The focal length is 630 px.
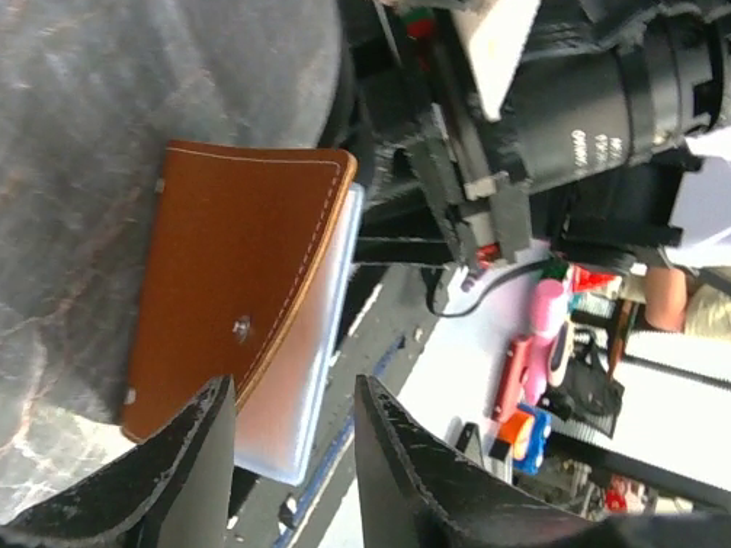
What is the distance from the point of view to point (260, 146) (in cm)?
25.8

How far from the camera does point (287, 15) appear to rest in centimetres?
25.3

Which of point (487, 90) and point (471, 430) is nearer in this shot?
point (487, 90)

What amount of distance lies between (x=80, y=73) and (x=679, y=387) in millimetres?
4517

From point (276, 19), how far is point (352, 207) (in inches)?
4.40

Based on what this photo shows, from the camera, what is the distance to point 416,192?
0.751 feet

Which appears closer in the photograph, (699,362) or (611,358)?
(611,358)

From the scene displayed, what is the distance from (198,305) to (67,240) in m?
0.044

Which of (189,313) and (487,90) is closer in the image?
(487,90)

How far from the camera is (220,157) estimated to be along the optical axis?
0.646 ft

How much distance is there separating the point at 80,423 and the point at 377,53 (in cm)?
15.1

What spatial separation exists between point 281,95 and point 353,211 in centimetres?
10.6

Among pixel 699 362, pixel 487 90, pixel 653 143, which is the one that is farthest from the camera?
pixel 699 362

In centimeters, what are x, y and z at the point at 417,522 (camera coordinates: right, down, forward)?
(0.6, 2.9, 7.2)

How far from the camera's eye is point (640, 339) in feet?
13.525

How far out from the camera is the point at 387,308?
0.417 m

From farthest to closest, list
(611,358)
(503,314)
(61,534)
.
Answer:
(611,358), (503,314), (61,534)

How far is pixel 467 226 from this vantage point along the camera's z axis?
8.29 inches

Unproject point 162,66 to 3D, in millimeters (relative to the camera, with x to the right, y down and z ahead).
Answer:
(-66, -67, 201)

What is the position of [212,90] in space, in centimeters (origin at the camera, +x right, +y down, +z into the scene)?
(-5.5, -6.5, 22.4)

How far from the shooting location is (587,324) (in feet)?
12.660

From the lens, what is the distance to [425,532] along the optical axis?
2.66 inches

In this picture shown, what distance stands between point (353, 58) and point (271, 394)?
10.0cm
